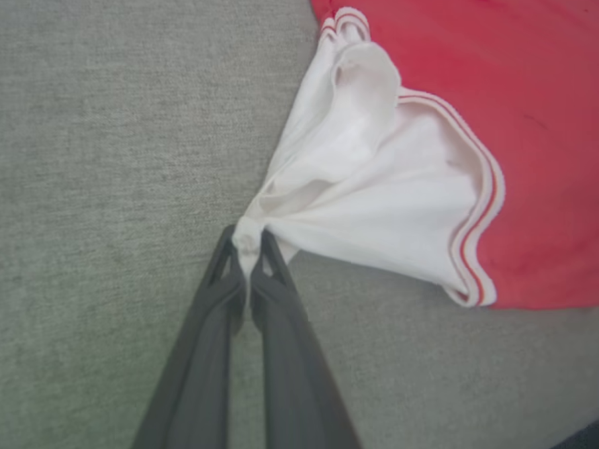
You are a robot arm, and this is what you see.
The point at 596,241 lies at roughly 0.184 m from the camera.
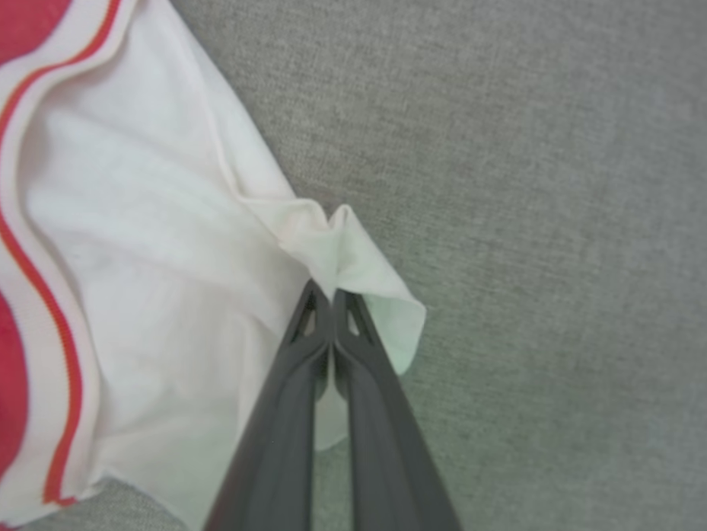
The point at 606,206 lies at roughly 0.125 m from the camera.
